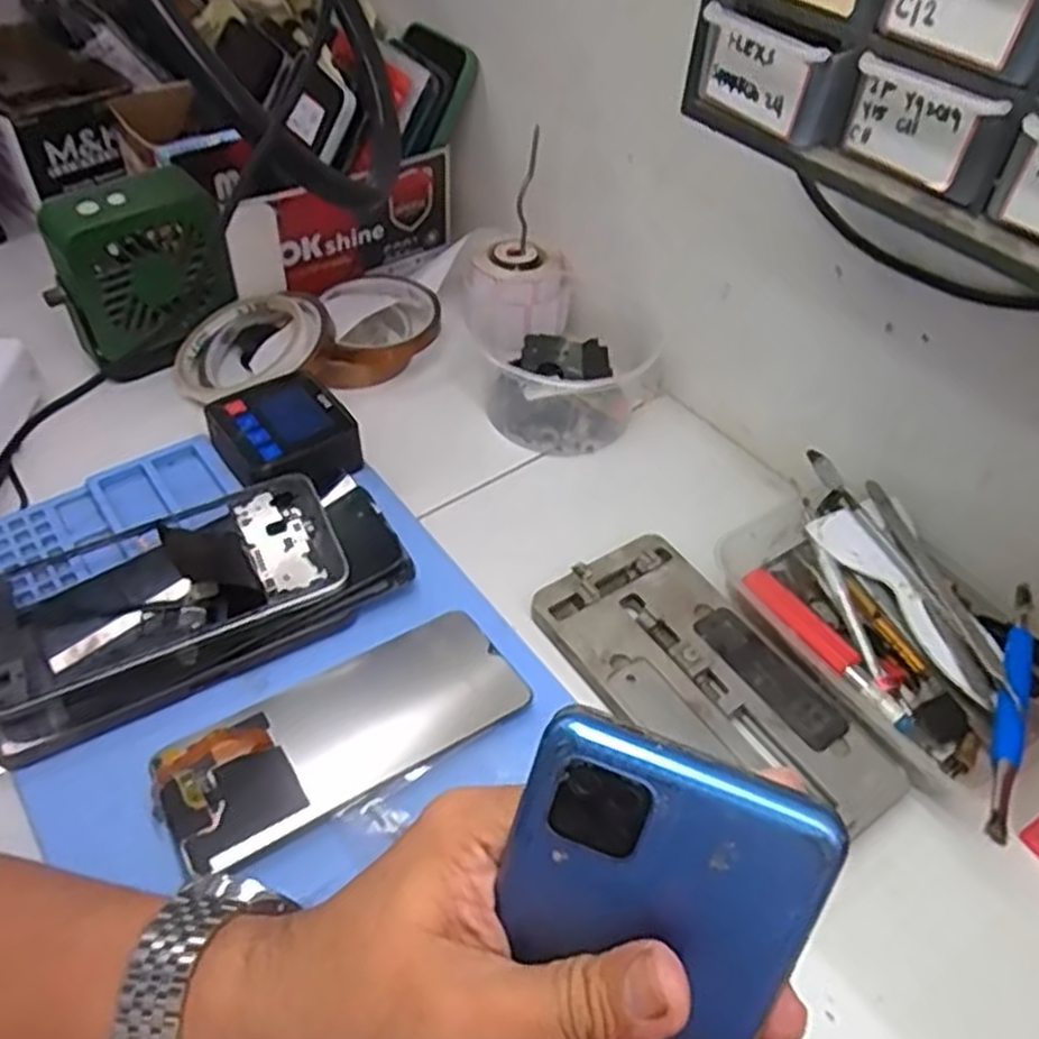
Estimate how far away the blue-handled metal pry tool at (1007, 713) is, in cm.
37.3
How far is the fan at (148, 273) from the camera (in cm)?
52.0
